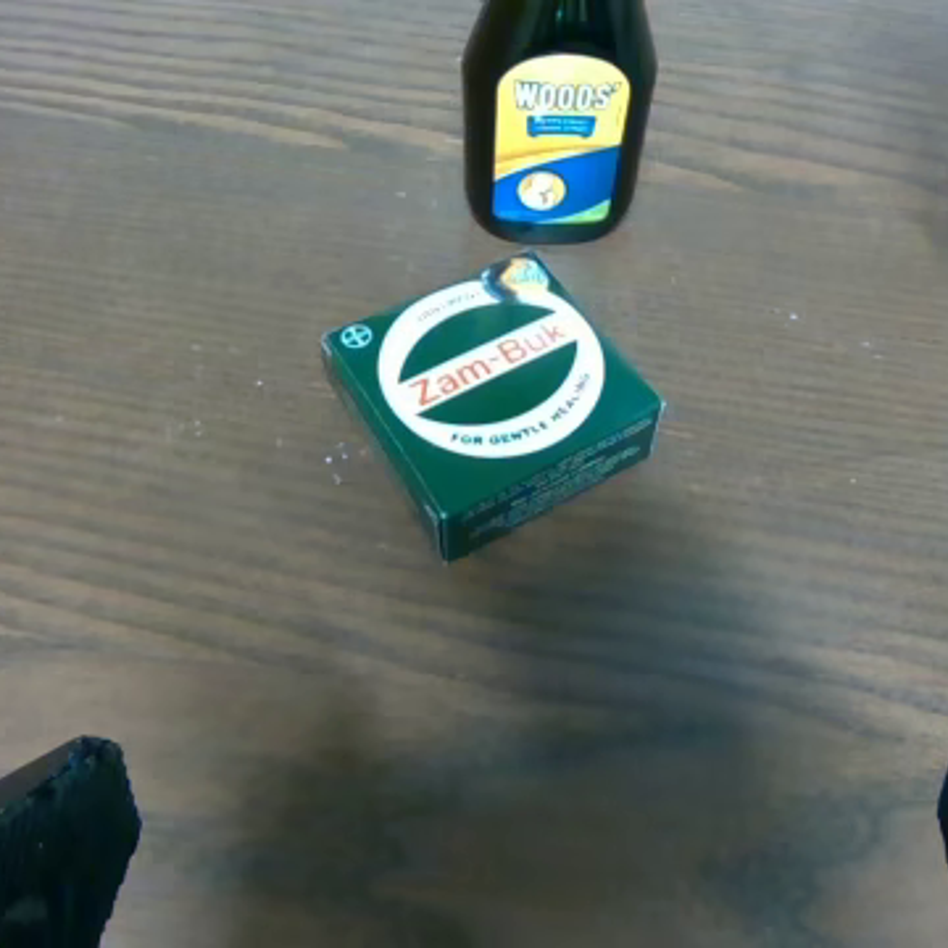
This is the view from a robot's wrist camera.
Prompt: How far should you strafe to line up with the bottle?
Response: Right 0.4 inches.

Prompt: Straight-line distance, gripper fingertips to the green Zam-Buk box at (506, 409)?
A: 4.9 inches
B: 10.4 inches
Response: A

Prompt: how much further forward from the gripper tips to the bottle
A: 6.8 inches
B: 9.6 inches
C: 4.9 inches
D: 13.4 inches
Response: A

Prompt: In the wrist camera's image, what's the vertical gap between the bottle and the gripper's pointing direction?
A: down 2.9 inches
B: up 2.9 inches
Response: B

